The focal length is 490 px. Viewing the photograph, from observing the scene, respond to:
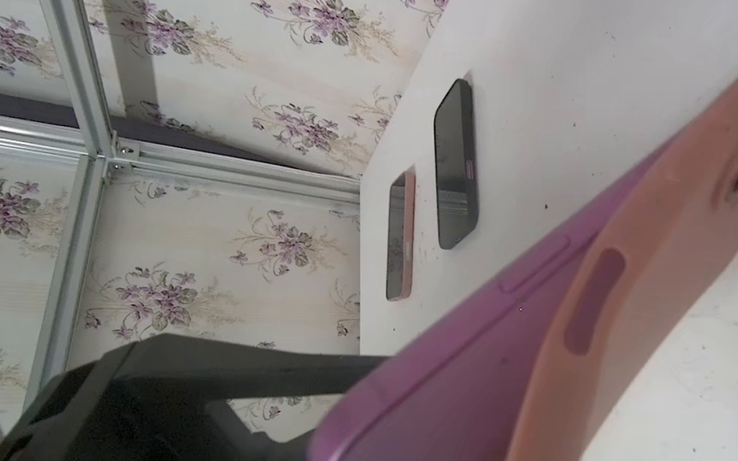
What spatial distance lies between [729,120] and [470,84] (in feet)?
1.333

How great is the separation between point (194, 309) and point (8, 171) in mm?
299

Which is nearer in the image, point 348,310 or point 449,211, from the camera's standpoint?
point 449,211

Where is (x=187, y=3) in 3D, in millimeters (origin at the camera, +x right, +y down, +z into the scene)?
(-210, -262, 718)

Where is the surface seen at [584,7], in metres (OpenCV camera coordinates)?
(0.146, -0.142, 0.317)

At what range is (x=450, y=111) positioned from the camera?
0.506 m

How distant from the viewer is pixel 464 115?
0.477m

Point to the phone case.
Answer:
[649, 299]

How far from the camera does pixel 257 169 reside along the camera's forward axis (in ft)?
3.047

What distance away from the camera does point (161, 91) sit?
2.857 ft

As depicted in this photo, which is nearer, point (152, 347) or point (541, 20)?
point (152, 347)

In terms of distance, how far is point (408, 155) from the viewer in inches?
26.35

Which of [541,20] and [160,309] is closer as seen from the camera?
[541,20]

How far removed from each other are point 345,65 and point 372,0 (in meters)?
0.116

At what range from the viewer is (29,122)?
870 mm

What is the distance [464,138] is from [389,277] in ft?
0.796

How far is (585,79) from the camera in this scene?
30.5 centimetres

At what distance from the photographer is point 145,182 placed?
0.907 metres
